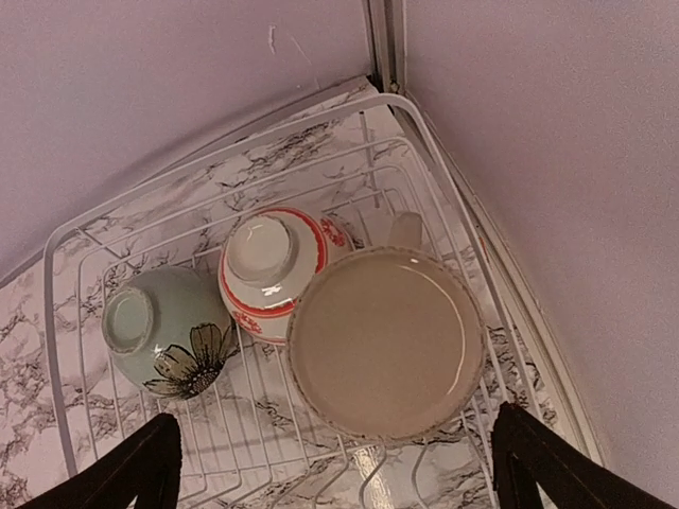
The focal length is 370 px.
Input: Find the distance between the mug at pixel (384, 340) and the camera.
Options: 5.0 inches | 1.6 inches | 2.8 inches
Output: 5.0 inches
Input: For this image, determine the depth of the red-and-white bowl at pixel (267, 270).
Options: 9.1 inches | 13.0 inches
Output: 9.1 inches
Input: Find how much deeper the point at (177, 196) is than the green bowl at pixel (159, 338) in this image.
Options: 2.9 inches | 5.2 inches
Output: 5.2 inches
